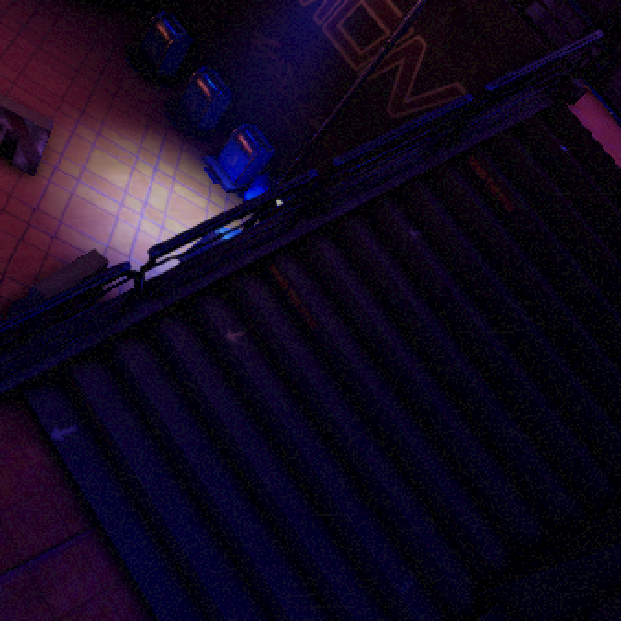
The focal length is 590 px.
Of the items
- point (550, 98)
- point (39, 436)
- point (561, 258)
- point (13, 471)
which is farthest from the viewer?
point (550, 98)

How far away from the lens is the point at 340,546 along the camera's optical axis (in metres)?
7.94

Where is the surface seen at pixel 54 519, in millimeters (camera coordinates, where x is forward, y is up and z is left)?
(6794, -2635, 3262)

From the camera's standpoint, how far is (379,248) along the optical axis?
10016 mm

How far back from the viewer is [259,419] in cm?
844

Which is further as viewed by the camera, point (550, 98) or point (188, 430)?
point (550, 98)

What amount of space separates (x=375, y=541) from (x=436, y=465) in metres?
1.47

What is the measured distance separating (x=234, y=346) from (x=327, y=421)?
1756mm

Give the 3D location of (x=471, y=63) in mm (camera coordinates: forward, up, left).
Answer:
(12923, 4603, -2965)

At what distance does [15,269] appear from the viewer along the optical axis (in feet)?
29.2

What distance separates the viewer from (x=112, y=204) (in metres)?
11.4

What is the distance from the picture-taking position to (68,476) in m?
7.26

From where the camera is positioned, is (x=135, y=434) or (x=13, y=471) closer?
(x=13, y=471)

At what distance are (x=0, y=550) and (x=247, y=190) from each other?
34.6ft

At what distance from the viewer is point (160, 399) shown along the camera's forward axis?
8.02 m

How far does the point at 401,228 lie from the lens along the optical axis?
10.1 m

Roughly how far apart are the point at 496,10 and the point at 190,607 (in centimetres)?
1180

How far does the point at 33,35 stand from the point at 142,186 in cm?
430

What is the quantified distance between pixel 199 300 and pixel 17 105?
477 centimetres

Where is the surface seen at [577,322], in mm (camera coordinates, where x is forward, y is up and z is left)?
(10284, -302, -4236)

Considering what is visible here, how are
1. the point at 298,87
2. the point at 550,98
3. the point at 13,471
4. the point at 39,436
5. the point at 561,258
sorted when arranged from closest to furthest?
the point at 13,471 → the point at 39,436 → the point at 561,258 → the point at 550,98 → the point at 298,87

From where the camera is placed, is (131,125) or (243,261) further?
(131,125)

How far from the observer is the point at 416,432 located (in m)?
8.82
